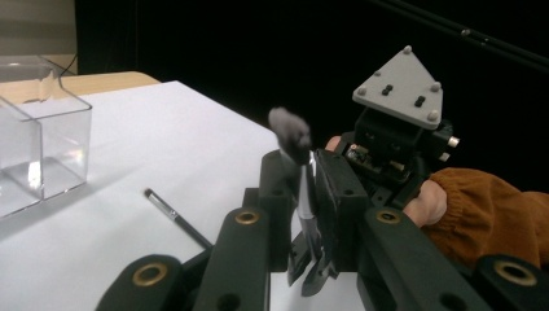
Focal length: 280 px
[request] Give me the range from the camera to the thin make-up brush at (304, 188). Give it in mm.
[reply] Around 82 mm.
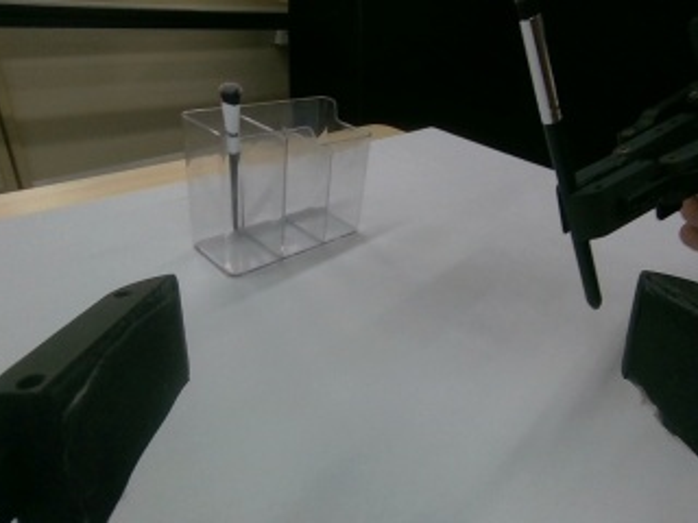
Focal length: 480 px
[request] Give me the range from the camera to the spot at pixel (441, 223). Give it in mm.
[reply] Around 439 mm.
